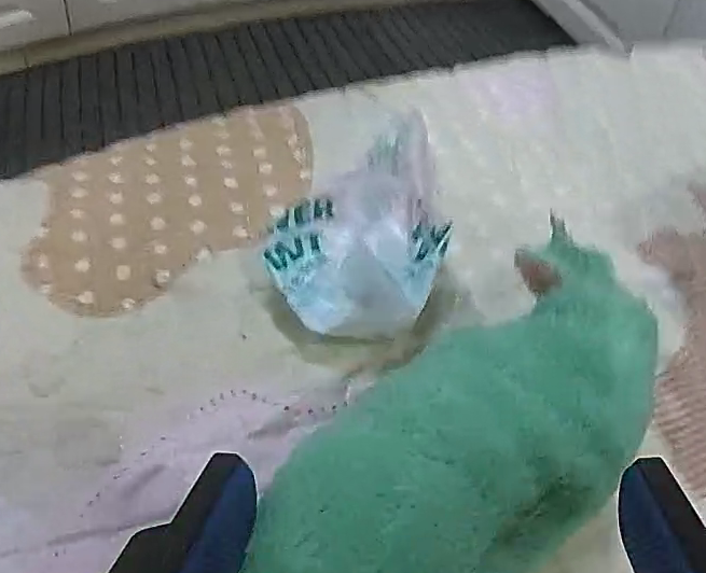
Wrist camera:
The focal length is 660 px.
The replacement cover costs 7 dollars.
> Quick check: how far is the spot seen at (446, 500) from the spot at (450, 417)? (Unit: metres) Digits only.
0.016
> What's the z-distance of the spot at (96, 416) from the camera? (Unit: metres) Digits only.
0.170
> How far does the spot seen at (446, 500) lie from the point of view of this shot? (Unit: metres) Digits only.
0.114
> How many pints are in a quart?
2 pints
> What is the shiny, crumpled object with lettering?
It looks like a crumpled plastic bag or wrapper.
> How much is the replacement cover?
7 dollars
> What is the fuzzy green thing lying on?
The fuzzy green thing is lying on a pale patterned cover.
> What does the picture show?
A fuzzy green item that looks like a soft toy and a crumpled, printed plastic wrapper lie on a pale patterned cover, with gripper fingers at the bottom edge.
